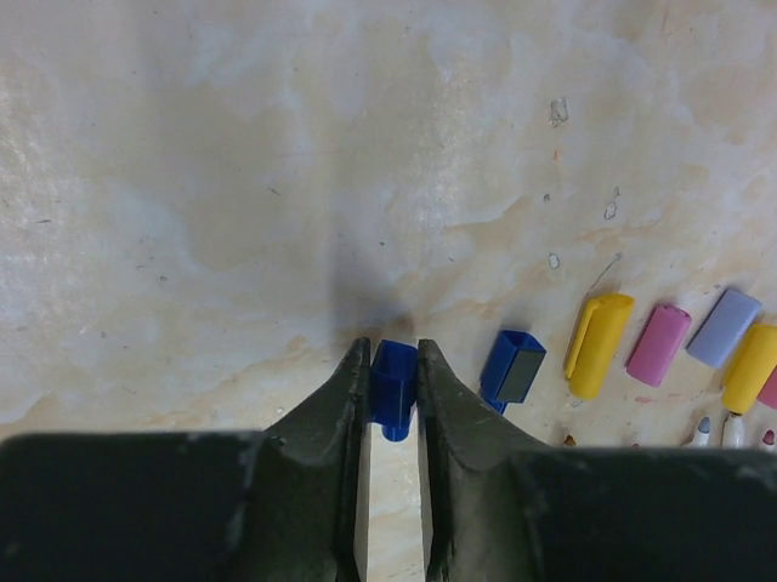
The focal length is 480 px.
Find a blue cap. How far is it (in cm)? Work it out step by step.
Location: (392, 375)
Edges: (391, 440), (394, 342)
Apparent size = √((394 − 391)² + (440 − 342)²) = 98 px
True size ≈ 2.9 cm
Depth = focal length × true size ÷ apparent size = 480 × 2.9 ÷ 98 = 14.2 cm
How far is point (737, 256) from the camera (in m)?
0.18
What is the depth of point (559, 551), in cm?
3.0
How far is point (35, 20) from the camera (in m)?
0.10
